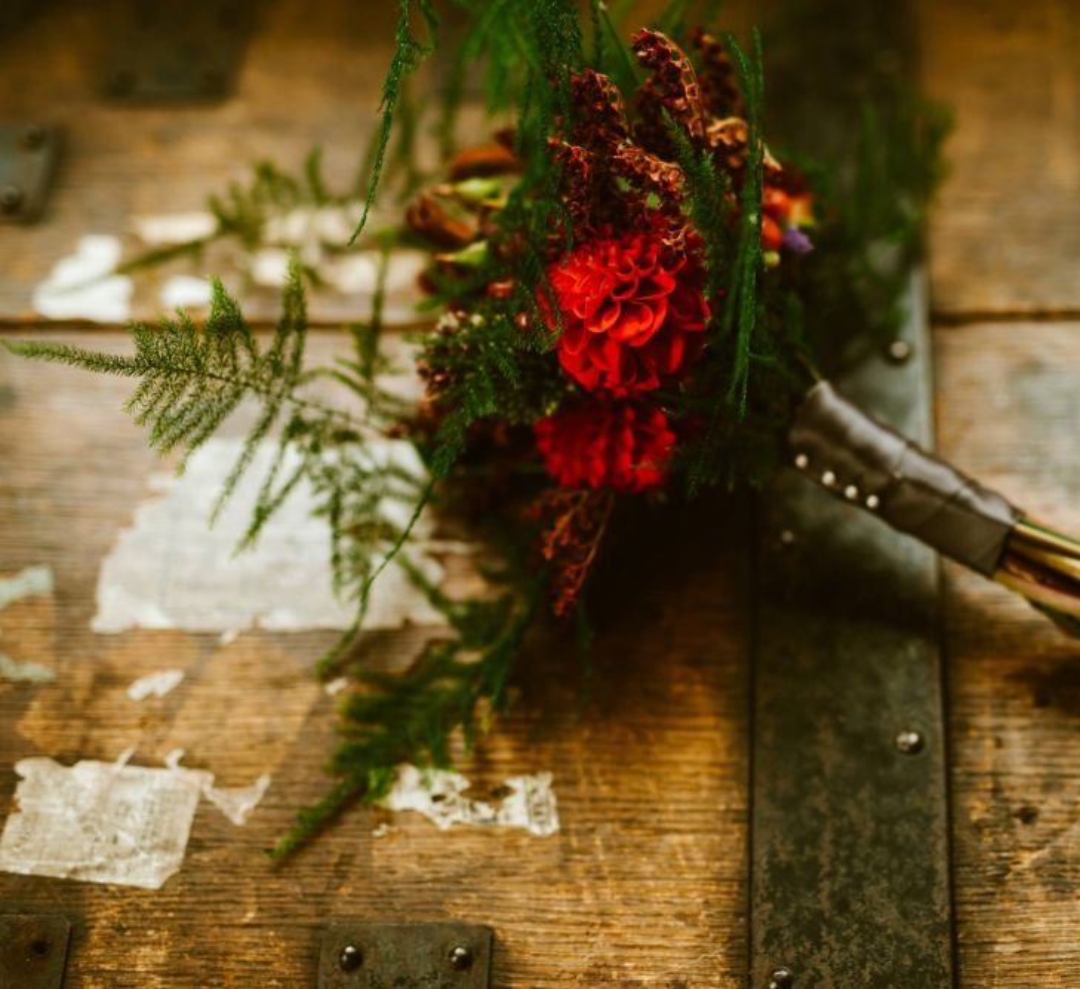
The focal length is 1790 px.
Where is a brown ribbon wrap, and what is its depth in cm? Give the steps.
Pixel: (898, 479)
Edges: (797, 414), (1002, 547)
Apparent size = √((1002 - 797)² + (547 - 414)²) = 244 px
True size ≈ 11.1 cm
Distance from the camera = focal length · true size / apparent size = 1790 · 11.1 / 244 = 81.4 cm
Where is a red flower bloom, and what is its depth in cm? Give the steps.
Pixel: (627, 313)
Edges: (618, 395), (637, 233)
Apparent size = √((637 - 618)² + (395 - 233)²) = 163 px
True size ≈ 6.8 cm
Distance from the camera = focal length · true size / apparent size = 1790 · 6.8 / 163 = 74.7 cm
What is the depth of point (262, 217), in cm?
98.1
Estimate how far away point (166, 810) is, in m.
0.825
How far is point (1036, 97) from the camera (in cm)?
99.5
